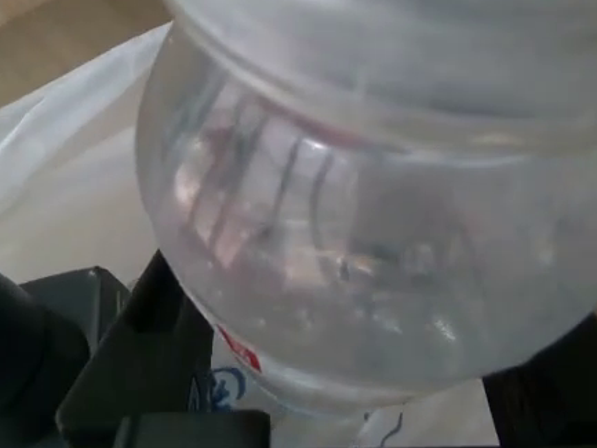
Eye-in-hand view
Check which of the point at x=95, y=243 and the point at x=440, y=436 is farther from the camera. The point at x=95, y=243
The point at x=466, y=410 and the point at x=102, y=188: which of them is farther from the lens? The point at x=102, y=188
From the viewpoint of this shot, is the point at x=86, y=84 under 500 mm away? Yes
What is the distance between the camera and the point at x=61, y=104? About 202 mm
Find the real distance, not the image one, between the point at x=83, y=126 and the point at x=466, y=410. About 208 mm
